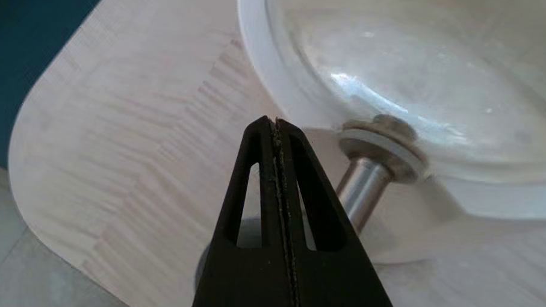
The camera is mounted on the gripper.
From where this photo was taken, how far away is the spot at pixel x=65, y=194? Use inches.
15.1 in
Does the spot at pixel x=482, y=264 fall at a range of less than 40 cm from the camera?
yes
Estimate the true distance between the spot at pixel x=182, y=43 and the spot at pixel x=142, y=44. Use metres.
0.049 m
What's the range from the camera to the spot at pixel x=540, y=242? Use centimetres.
33.7 cm
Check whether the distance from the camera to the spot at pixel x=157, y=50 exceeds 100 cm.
no
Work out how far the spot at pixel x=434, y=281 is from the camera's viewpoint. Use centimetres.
33.5 cm
